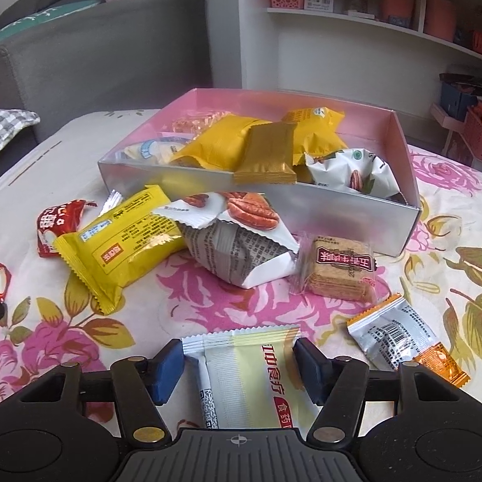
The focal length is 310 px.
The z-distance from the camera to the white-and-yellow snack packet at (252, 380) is 12.6 centimetres.
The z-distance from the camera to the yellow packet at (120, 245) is 19.1 centimetres.
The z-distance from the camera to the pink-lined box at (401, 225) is 18.4 centimetres.
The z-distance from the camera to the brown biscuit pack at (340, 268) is 17.6 centimetres.
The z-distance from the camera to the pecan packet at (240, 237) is 15.1 centimetres.
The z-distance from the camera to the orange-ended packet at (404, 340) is 15.2 centimetres.
